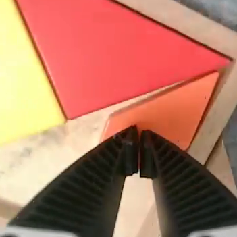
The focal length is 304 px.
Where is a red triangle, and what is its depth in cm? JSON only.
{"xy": [104, 47], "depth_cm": 11.6}
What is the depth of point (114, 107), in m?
0.129
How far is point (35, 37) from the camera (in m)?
0.113
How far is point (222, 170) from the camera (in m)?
0.133
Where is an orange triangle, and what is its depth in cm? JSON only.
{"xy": [178, 114], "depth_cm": 12.6}
